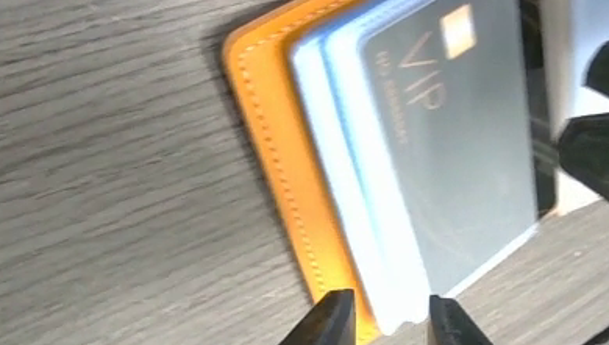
Prompt: Tell me how far into the scene the point at (317, 3) sits, measured from the camera. Answer in cm.
Response: approx. 14.4 centimeters

Prompt: Of the point at (181, 66) and the point at (228, 255), which lies nearer to the camera?
Response: the point at (181, 66)

Prompt: Which one is deeper in the image, the point at (122, 116) or the point at (228, 253)?
Response: the point at (228, 253)

Prompt: Say which is nearer to the lens: the point at (325, 306) or the point at (252, 241).
Response: the point at (325, 306)

Prompt: Any idea how far the point at (252, 241) is from the point at (122, 116)? Answer in cm.
Response: approx. 4.5 centimeters

